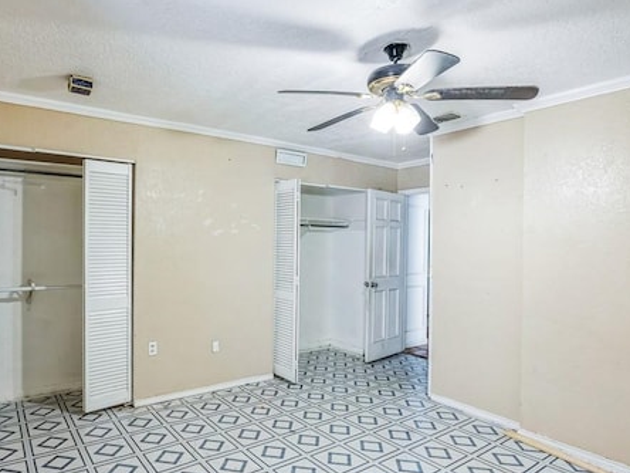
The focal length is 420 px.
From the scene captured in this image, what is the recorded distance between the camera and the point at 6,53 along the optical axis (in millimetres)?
2240

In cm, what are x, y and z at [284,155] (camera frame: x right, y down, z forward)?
(-35, -87, 452)

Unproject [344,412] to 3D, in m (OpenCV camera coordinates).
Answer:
(0.23, 1.52, 3.63)

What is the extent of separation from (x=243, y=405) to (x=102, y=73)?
2.90 m

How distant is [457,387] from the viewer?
12.9 feet

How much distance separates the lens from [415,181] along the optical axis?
571 cm

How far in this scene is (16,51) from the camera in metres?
2.23

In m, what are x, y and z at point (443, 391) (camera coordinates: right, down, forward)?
(1.16, 1.43, 4.02)

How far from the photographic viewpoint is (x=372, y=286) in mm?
5176

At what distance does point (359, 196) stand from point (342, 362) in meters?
2.07

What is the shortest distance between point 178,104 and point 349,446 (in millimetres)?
2884

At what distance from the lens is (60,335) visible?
3765 millimetres

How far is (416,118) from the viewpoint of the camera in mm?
2402

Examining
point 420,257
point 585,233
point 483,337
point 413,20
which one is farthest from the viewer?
point 420,257

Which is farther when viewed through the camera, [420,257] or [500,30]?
[420,257]

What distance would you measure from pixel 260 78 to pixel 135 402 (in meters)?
2.86

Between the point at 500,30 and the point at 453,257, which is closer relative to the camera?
the point at 500,30

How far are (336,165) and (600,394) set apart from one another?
323 centimetres

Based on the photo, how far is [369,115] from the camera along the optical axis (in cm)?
358

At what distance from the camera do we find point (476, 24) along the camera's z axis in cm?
219

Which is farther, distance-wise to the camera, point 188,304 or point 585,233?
point 188,304

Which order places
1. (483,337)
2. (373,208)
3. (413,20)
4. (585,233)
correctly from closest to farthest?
(413,20) → (585,233) → (483,337) → (373,208)

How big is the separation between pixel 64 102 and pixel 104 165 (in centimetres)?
55
